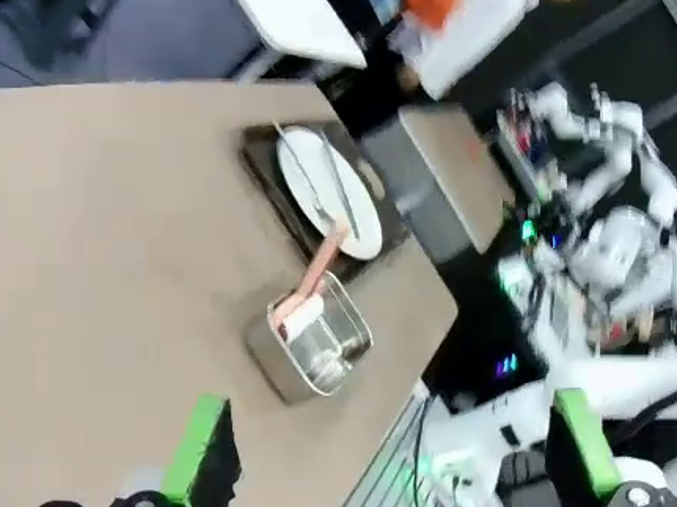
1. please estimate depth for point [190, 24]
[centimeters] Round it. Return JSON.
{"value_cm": 263}
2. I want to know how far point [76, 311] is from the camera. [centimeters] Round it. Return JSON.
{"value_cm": 49}
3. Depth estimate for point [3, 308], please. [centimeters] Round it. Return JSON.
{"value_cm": 43}
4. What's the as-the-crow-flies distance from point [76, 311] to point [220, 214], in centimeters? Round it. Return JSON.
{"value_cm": 28}
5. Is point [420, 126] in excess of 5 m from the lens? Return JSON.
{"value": false}
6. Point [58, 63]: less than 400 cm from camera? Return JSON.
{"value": true}
